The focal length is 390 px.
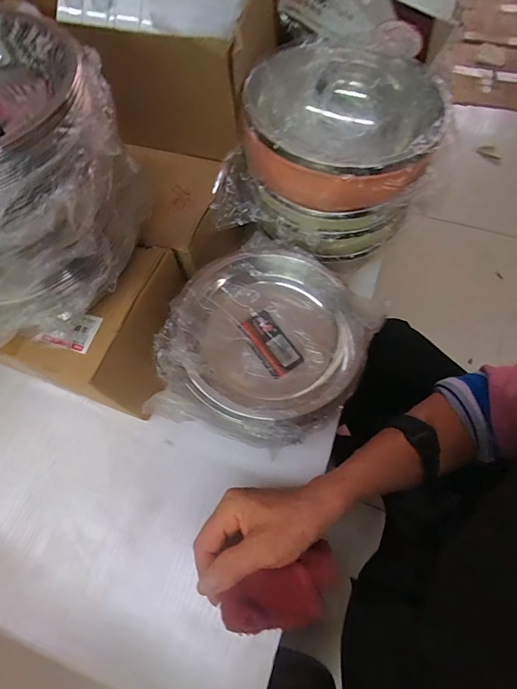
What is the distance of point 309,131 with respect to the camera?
36.5 centimetres

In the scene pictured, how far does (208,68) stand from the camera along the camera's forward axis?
11.27 inches

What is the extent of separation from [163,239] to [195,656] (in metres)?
0.377

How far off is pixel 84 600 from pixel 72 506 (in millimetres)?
84

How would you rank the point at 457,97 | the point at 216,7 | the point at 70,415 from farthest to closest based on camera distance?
1. the point at 457,97
2. the point at 70,415
3. the point at 216,7

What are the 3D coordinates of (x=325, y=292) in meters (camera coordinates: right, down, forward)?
(0.058, -0.045, 0.330)

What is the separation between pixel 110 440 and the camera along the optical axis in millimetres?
403

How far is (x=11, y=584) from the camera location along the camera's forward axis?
0.356 meters

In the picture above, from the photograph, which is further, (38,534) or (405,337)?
(405,337)

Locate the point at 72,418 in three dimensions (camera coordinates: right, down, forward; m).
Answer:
(-0.199, 0.080, 0.414)

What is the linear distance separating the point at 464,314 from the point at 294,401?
1097mm

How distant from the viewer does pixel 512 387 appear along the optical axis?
32.5cm

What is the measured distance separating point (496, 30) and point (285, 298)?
1533mm

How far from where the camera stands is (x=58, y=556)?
0.366m

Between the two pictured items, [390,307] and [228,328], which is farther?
[390,307]

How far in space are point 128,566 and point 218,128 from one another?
0.413 metres

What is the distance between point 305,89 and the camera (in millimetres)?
349

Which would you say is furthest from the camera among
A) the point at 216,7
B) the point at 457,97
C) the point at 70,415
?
the point at 457,97

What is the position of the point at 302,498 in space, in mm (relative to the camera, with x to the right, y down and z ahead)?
(35, 125, 312)

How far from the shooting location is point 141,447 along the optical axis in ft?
1.315

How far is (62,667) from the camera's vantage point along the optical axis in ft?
1.079

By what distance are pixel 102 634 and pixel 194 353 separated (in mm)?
269
